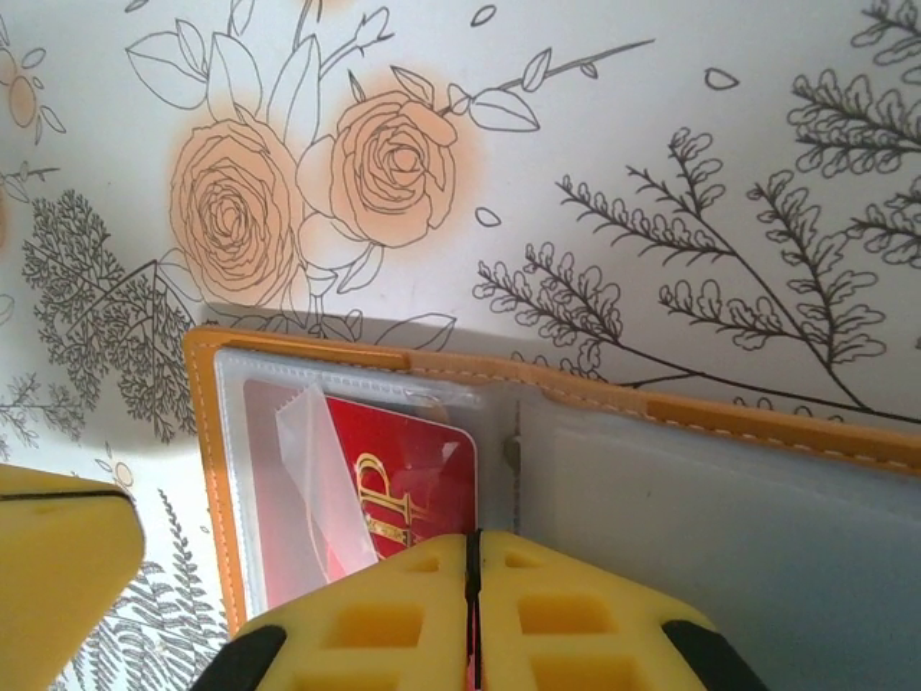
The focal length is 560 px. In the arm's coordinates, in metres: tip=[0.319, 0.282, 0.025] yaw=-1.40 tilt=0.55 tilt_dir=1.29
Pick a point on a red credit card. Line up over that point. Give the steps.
Red credit card: pixel (410, 464)
Going straight down, the gripper lands at: (502, 526)
Offset right in the picture ≈ -0.013 m
Offset up in the picture ≈ 0.014 m
Picture right, in the arm's axes = (cos(yaw), sin(yaw)) = (cos(-1.40), sin(-1.40)) = (0.170, -0.985)
Picture up, in the arm's axes = (-sin(yaw), cos(yaw)) = (0.985, 0.170)
Move = offset right × picture right + offset up × picture up = -0.013 × (0.170, -0.985) + 0.014 × (0.985, 0.170) = (0.012, 0.015) m
Target = tip + move = (0.319, 0.282) + (0.012, 0.015) = (0.331, 0.297) m
Distance to move = √(0.012² + 0.015²) = 0.019 m
Lined up to begin with (within 0.02 m)? 0.019 < 0.02, so yes
